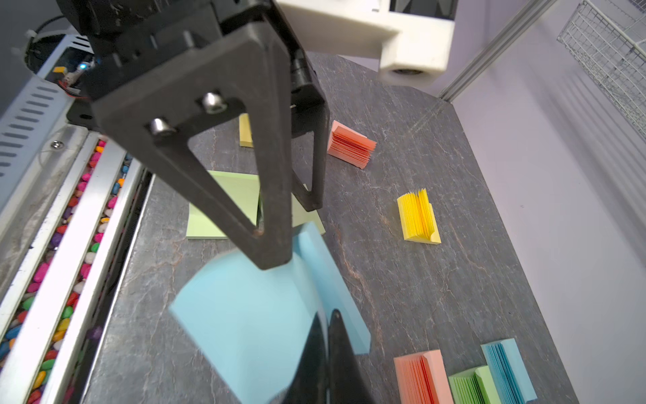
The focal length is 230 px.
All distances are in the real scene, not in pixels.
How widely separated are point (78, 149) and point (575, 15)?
0.790 m

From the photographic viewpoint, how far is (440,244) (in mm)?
430

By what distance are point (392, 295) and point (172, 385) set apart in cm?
27.8

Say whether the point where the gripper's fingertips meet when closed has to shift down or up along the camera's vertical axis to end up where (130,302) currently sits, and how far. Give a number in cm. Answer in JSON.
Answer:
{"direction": "down", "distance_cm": 4.6}

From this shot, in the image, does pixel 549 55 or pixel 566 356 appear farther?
pixel 549 55

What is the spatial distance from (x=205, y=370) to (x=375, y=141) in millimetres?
439

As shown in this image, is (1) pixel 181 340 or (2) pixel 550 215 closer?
(1) pixel 181 340

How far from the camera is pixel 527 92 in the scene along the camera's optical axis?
569 millimetres

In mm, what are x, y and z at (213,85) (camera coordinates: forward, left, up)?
(69, 34, 31)

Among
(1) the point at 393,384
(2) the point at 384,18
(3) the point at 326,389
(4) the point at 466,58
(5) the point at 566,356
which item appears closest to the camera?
(3) the point at 326,389

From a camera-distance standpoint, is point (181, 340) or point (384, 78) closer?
point (384, 78)

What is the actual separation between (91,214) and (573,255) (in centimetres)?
77.7

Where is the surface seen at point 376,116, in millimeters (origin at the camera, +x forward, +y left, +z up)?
(523, -119, 172)

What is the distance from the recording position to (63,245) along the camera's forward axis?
0.221 meters

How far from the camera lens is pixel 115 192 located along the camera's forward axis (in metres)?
0.259

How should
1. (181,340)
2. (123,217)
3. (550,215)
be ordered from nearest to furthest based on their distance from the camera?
(181,340) < (123,217) < (550,215)

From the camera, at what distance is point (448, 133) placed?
2.055 ft

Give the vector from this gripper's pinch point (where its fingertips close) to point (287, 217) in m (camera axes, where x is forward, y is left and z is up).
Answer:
(-0.006, 0.015, 0.043)

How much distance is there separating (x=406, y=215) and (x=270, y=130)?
37.1cm

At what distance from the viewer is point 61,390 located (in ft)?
0.601

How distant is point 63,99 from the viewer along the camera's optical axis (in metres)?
0.270

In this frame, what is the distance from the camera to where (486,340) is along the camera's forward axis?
37.7 centimetres

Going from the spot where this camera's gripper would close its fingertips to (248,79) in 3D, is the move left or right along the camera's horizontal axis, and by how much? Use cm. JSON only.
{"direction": "left", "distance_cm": 2.4}

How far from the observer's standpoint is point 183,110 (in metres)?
0.072

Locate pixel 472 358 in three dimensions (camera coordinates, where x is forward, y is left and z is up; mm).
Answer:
(352, -230, -236)

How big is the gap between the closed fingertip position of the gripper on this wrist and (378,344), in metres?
0.256

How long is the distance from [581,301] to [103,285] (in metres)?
0.742
